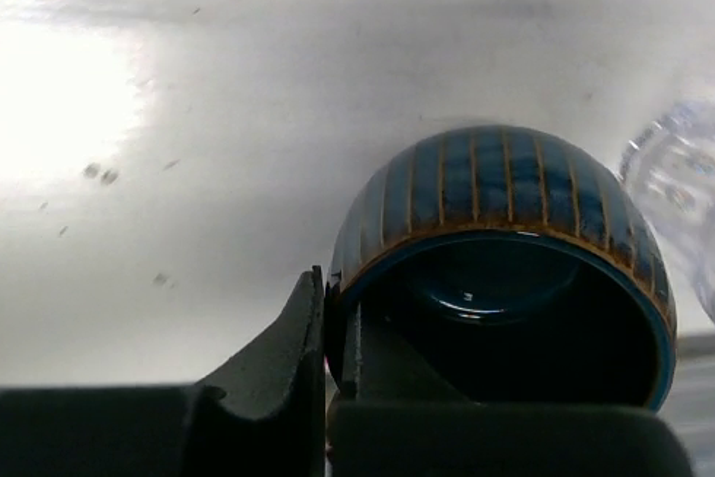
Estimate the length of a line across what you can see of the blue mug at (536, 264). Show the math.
Actual size ≈ 7.0 cm
Edges: (333, 255), (664, 271)
Size in the image = sqrt((664 - 333)^2 + (271 - 255)^2) = 331 px
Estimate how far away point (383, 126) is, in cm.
19.0
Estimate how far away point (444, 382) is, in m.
0.078
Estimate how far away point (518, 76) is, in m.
0.193
